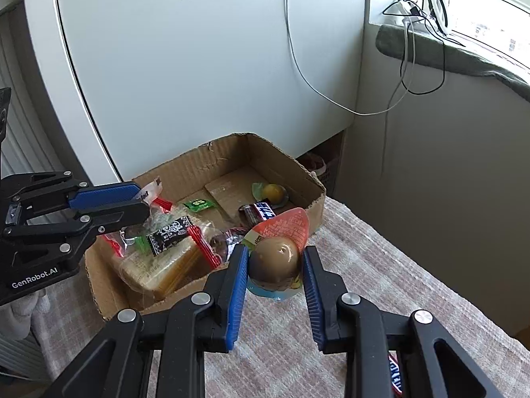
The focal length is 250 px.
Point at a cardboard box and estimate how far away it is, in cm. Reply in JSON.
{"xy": [221, 169], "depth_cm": 35.6}
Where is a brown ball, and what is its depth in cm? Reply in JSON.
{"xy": [274, 261], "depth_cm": 11.0}
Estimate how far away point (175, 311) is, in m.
0.070
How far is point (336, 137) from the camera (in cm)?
74.7
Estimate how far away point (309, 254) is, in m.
0.109
